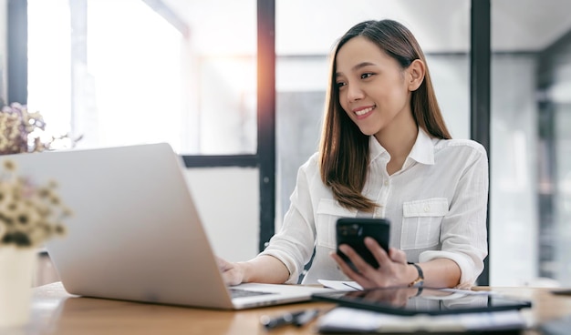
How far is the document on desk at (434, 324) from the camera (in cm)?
78.6
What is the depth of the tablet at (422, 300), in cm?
93.9
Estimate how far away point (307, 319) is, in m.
0.870
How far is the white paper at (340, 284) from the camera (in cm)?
129.4
